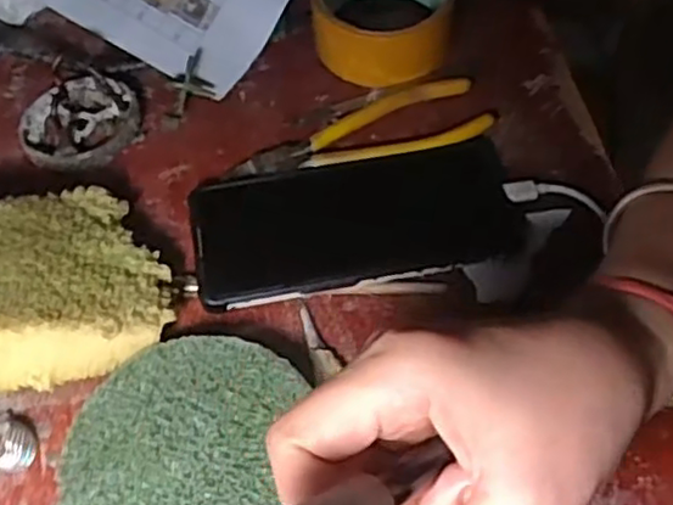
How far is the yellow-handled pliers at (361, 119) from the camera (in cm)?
45.1
